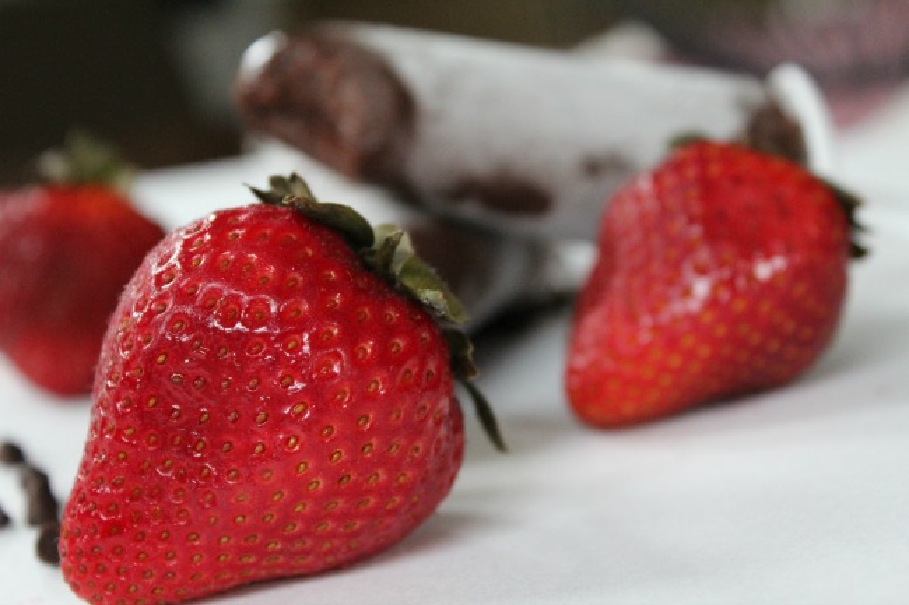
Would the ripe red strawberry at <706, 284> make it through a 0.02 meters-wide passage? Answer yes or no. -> no
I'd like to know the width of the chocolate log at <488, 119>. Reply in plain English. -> In reality, the chocolate log at <488, 119> is 0.027 meters wide.
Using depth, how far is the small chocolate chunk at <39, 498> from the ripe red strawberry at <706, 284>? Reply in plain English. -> In the real scene, the small chocolate chunk at <39, 498> and the ripe red strawberry at <706, 284> are separated by 0.084 meters, point to point.
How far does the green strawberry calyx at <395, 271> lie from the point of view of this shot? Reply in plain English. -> The camera depth at the green strawberry calyx at <395, 271> is 0.176 meters.
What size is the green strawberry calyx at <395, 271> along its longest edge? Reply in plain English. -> The length of the green strawberry calyx at <395, 271> is about 0.037 meters.
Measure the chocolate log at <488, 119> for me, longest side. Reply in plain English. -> In the real world, the longest dimension of the chocolate log at <488, 119> is about 0.083 meters.
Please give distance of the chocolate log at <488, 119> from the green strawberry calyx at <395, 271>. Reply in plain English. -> The direct distance between the chocolate log at <488, 119> and the green strawberry calyx at <395, 271> works out to 0.073 meters.
